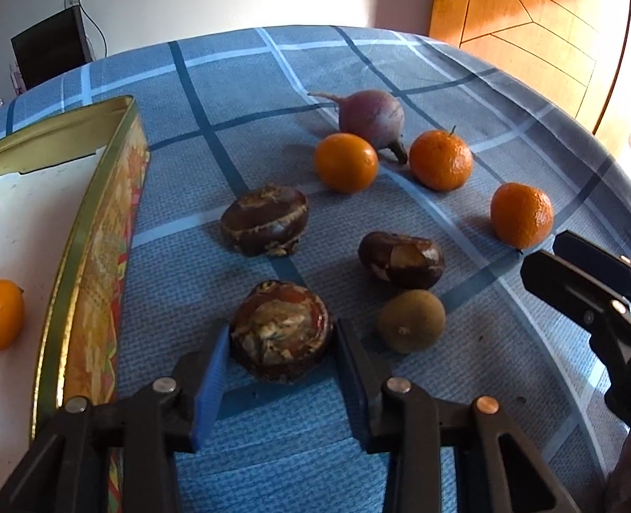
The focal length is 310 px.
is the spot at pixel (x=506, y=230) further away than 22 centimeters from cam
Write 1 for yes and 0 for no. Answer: 0
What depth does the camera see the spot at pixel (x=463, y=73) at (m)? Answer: 0.321 meters
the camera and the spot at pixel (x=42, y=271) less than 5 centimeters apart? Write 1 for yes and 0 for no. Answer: 0
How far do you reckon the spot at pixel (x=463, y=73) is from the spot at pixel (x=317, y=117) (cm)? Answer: 24.7 centimeters
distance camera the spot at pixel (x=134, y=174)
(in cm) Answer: 16.2 centimeters
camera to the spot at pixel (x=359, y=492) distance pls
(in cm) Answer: 8.7 centimeters
